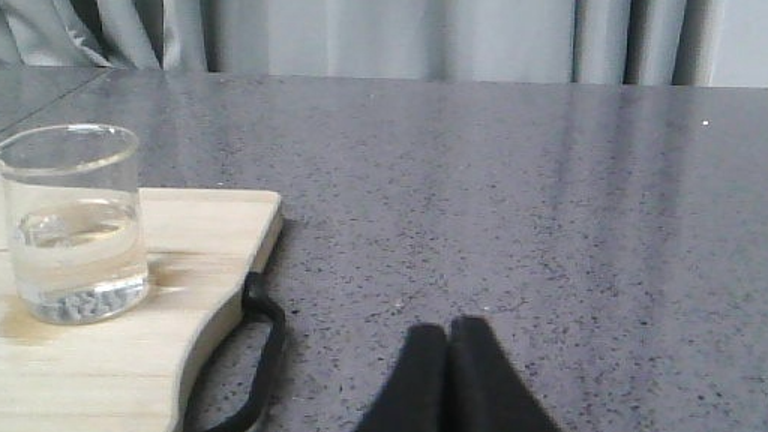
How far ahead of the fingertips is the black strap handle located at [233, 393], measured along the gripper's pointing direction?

about 0.12m

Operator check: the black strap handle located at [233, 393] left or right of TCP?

left

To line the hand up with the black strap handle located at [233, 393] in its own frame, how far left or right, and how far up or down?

0.08m to the left, then 0.09m down

